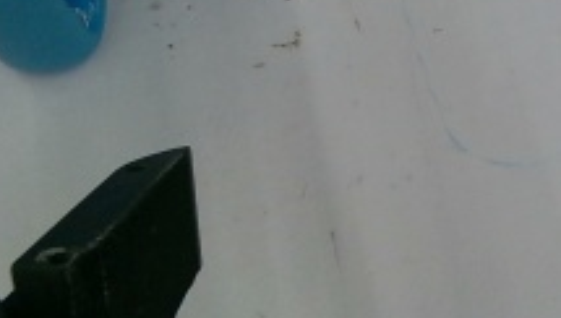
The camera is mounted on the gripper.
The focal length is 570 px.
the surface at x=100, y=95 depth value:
263mm
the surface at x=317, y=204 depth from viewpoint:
248mm
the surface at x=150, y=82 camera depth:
264mm
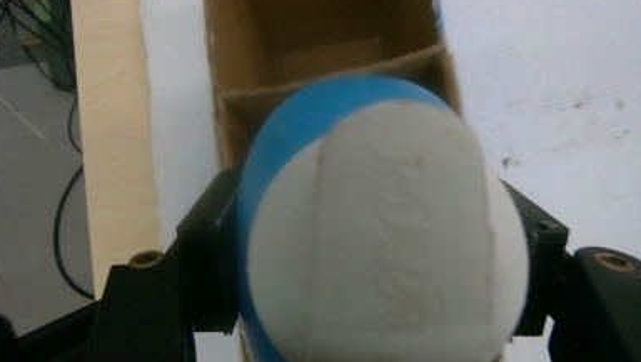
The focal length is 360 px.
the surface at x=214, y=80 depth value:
151mm
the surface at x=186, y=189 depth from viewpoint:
326mm
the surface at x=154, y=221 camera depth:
340mm
